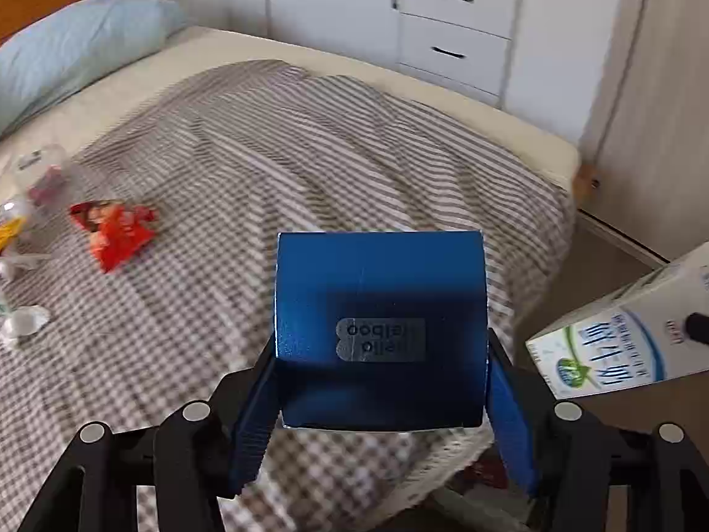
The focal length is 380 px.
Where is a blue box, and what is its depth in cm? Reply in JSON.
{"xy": [380, 330], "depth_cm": 10.2}
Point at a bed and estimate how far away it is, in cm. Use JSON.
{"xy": [287, 174], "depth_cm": 50.4}
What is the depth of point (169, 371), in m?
0.291
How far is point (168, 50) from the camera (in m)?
1.048
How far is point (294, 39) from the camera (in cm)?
161.5
